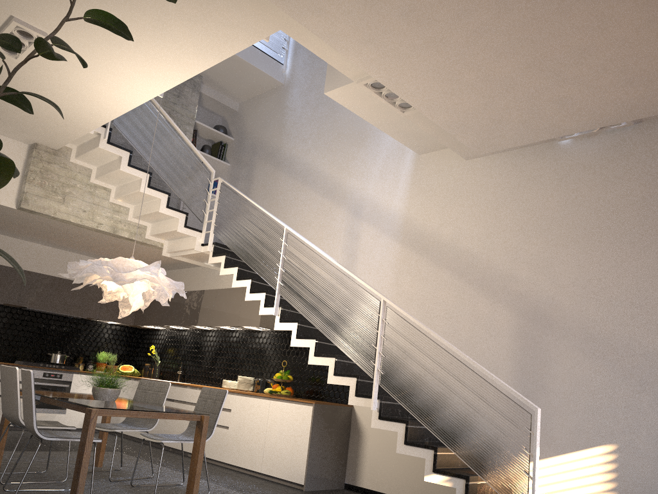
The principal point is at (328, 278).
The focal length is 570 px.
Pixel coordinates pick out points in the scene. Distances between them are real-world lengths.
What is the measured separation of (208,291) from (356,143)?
2.97 meters

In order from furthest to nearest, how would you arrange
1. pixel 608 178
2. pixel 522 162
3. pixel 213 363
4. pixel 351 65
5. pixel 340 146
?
pixel 213 363
pixel 340 146
pixel 522 162
pixel 608 178
pixel 351 65

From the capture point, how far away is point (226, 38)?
4.35 m

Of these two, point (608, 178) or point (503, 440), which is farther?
point (608, 178)

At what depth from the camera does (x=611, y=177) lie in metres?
4.92

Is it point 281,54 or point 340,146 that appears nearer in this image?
point 340,146

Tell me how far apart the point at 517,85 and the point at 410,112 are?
41.2 inches

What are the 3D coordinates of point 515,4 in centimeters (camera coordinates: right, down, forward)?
(113, -166, 345)

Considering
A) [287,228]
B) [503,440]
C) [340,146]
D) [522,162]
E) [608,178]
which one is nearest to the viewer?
[503,440]

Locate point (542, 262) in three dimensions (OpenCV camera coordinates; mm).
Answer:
(1946, -148, 5184)

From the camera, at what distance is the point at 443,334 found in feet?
18.8

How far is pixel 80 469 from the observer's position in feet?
12.9

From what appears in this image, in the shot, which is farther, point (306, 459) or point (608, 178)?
point (306, 459)

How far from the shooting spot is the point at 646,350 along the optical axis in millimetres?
4440

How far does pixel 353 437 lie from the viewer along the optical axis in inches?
246

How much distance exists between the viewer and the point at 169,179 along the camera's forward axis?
7.17 metres

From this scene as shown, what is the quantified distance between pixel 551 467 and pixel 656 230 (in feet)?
6.95

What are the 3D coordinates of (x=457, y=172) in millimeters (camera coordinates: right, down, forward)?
(1371, -1130, 6054)

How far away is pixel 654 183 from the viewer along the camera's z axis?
467 cm

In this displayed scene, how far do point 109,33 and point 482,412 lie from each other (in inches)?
161

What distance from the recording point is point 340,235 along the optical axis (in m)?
7.06

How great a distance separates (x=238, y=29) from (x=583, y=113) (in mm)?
2790

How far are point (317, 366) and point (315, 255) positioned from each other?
1.59 metres
